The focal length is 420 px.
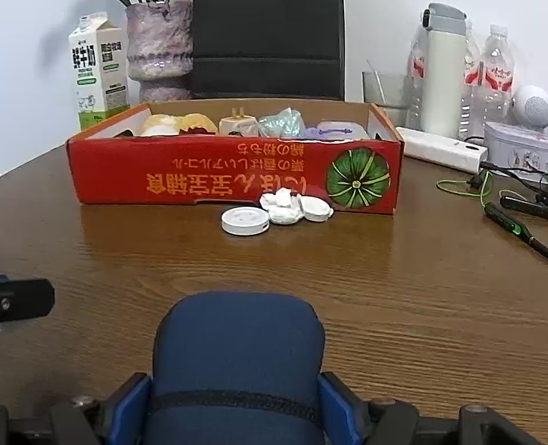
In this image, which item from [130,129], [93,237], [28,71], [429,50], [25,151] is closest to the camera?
[93,237]

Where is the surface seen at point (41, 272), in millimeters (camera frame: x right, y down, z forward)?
(-189, 36, 308)

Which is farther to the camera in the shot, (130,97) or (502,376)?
(130,97)

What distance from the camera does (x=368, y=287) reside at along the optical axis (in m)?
0.29

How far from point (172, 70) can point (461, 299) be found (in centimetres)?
63.7

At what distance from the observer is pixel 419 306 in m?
0.27

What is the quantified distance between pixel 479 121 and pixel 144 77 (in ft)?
2.01

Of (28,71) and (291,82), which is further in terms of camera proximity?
(28,71)

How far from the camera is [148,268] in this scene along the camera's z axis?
313 mm

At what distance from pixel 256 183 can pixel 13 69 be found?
0.93m

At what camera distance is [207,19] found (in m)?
0.68

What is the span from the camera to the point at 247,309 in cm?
14.1

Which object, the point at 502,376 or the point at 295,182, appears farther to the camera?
the point at 295,182

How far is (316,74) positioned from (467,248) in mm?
430

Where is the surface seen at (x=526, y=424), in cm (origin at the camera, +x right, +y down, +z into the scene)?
(13.7, 10.0, 17.7)

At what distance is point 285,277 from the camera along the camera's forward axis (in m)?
0.30

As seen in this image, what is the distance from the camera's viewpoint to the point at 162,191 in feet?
1.36

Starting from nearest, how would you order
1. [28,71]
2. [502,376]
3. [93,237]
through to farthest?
1. [502,376]
2. [93,237]
3. [28,71]

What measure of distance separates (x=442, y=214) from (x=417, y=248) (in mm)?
90

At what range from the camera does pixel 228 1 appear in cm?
65.7

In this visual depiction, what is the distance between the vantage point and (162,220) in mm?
387

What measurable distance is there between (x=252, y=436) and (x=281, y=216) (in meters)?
0.28

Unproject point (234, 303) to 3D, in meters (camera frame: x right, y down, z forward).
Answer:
(-0.013, 0.028, 0.143)
